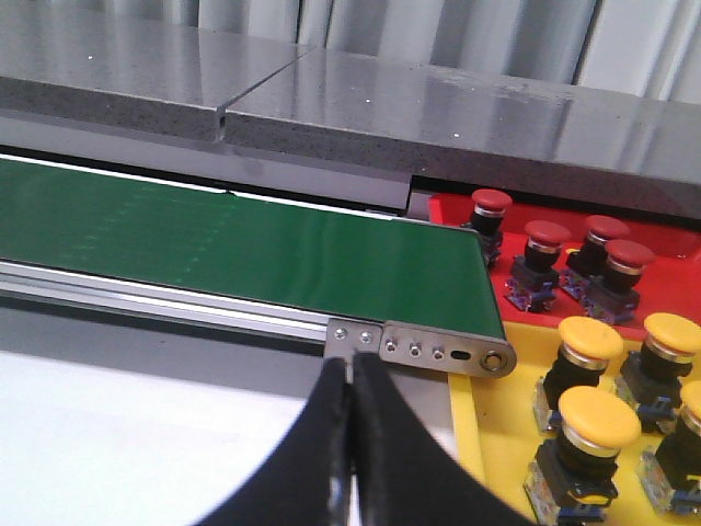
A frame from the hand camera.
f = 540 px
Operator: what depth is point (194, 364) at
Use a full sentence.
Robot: Looking through the camera, point (194, 364) is about 38 cm away.
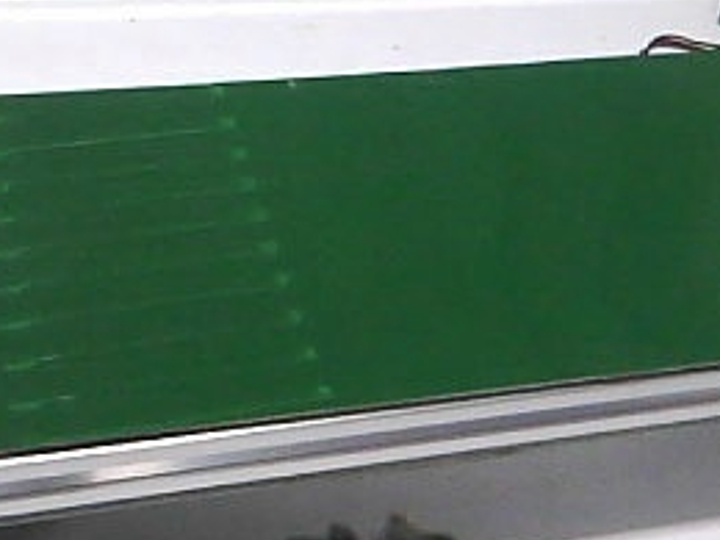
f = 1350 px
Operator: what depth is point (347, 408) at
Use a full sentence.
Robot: Looking through the camera, point (347, 408) is about 35 cm away.
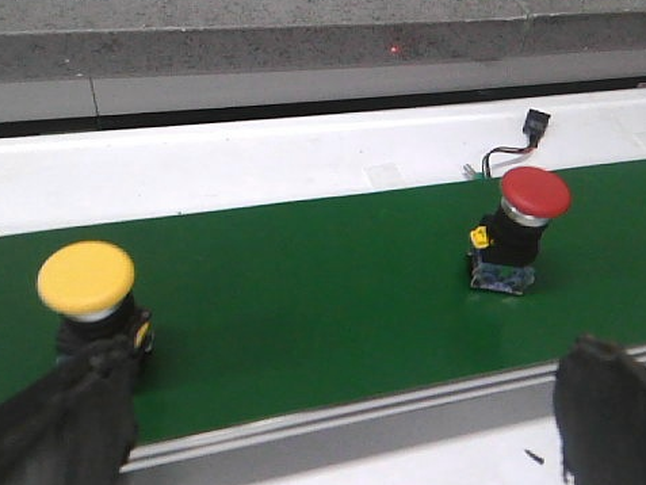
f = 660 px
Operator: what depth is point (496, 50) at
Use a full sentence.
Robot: Looking through the camera, point (496, 50) is about 60 cm away.
